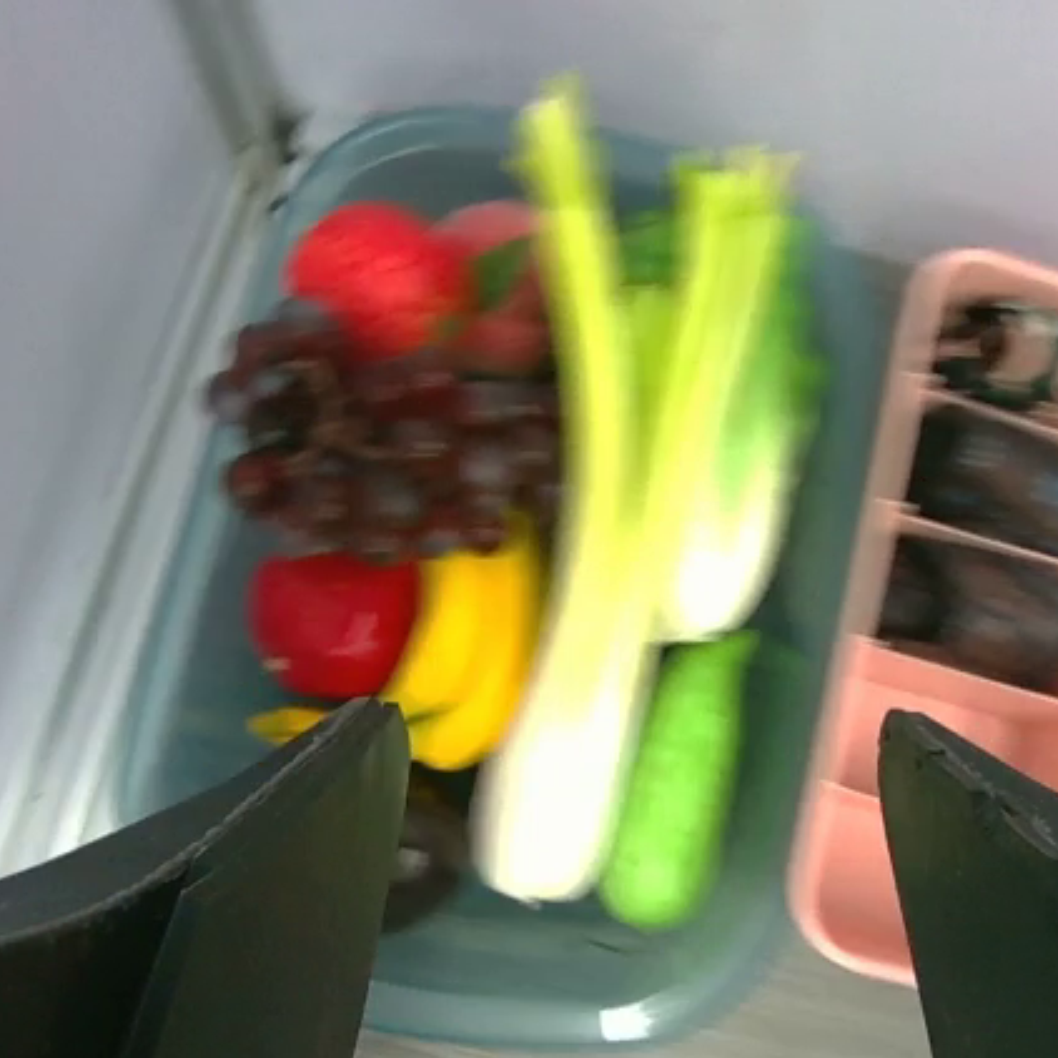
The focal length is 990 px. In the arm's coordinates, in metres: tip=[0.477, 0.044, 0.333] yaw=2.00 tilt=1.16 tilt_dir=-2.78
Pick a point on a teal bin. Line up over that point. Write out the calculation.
Teal bin: pixel (495, 971)
Where the gripper would land: (559, 821)
Error right in the picture ≈ -0.022 m
Error up in the picture ≈ -0.054 m
Picture right, in the arm's axes = (cos(yaw), sin(yaw)) = (cos(2.00), sin(2.00)) = (-0.416, 0.909)
Picture up, in the arm's axes = (-sin(yaw), cos(yaw)) = (-0.909, -0.416)
Move = error right · picture right + error up · picture up = -0.022 · (-0.416, 0.909) + (-0.054) · (-0.909, -0.416) = (0.058, 0.002) m
New position = tip + move = (0.477, 0.044) + (0.058, 0.002) = (0.535, 0.046) m
Distance to move = √(0.058² + 0.002²) = 0.058 m
Lined up already (within 0.02 m)? 0.058 ≥ 0.02, so no
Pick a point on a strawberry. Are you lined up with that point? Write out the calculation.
Strawberry: pixel (372, 264)
Where the gripper would land: (559, 821)
Error right in the picture ≈ -0.076 m
Error up in the picture ≈ 0.199 m
Picture right, in the arm's axes = (cos(yaw), sin(yaw)) = (cos(2.00), sin(2.00)) = (-0.416, 0.909)
Picture up, in the arm's axes = (-sin(yaw), cos(yaw)) = (-0.909, -0.416)
Move = error right · picture right + error up · picture up = -0.076 · (-0.416, 0.909) + 0.199 · (-0.909, -0.416) = (-0.149, -0.152) m
New position = tip + move = (0.477, 0.044) + (-0.149, -0.152) = (0.328, -0.108) m
Distance to move = √((-0.149)² + (-0.152)²) = 0.213 m
Lined up (within 0.02 m)? 0.213 ≥ 0.02, so no
